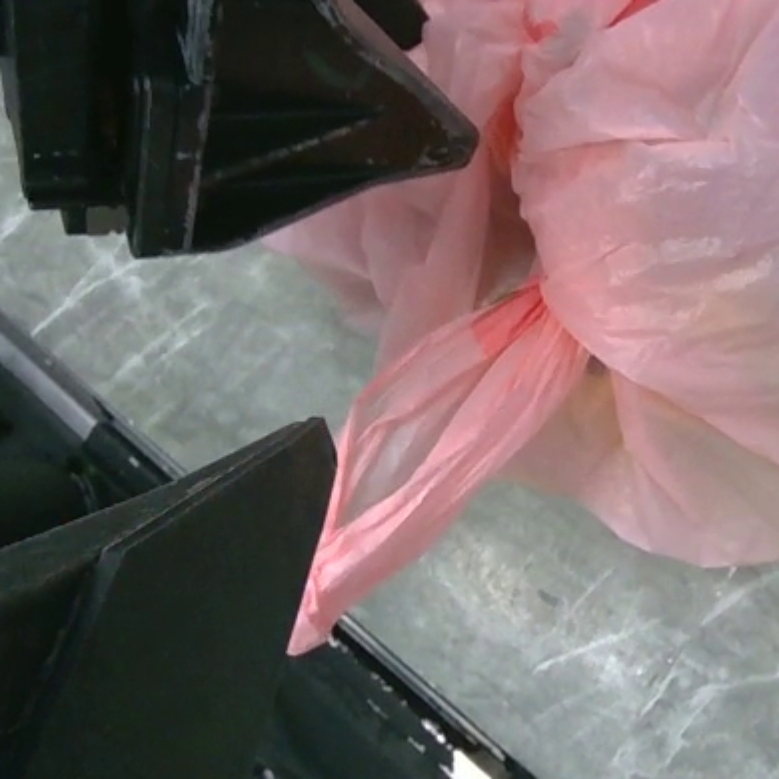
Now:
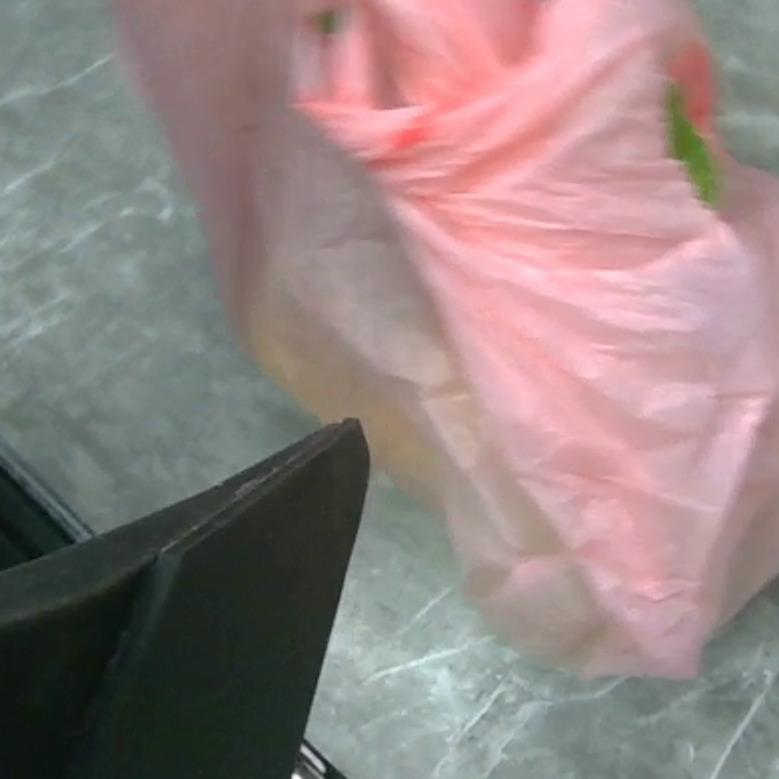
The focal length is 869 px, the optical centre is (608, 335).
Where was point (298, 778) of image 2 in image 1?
[478, 768]
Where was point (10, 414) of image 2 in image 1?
[169, 426]
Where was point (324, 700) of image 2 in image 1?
[493, 691]
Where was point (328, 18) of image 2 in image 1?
moved
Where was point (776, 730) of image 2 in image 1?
out of view
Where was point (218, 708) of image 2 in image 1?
on the gripper
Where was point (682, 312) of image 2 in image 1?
moved
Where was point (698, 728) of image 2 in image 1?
out of view
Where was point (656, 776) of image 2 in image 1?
out of view
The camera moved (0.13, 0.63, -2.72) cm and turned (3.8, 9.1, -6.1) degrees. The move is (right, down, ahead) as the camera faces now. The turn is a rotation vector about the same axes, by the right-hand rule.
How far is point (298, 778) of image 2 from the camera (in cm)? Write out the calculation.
Match in image 1: (478, 768)
Lens distortion: small
Without the rotation = (478, 768) rotated by (-3.8, -9.1, 6.1) degrees = (272, 838)
Shift in y = 838 - 778 = 60 px
Pixels from centre = 838 - 335 = 503 px
Depth = (focal length × move down - pixels from centre × move ahead) / shift = (869 × 0.63 - 503 × (-2.72)) / 60 = (547.47 - (-1368.16)) / 60 = 1915.63 / 60 = 31.9 cm
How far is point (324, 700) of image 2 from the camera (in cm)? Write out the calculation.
Match in image 1: (493, 691)
Lens distortion: small
Without the rotation = (493, 691) rotated by (-3.8, -9.1, 6.1) degrees = (299, 753)
Shift in y = 753 - 700 = 53 px
Pixels from centre = 753 - 335 = 418 px
Depth = (focal length × move down - pixels from centre × move ahead) / shift = (869 × 0.63 - 418 × (-2.72)) / 53 = (547.47 - (-1136.96)) / 53 = 1684.43 / 53 = 31.8 cm
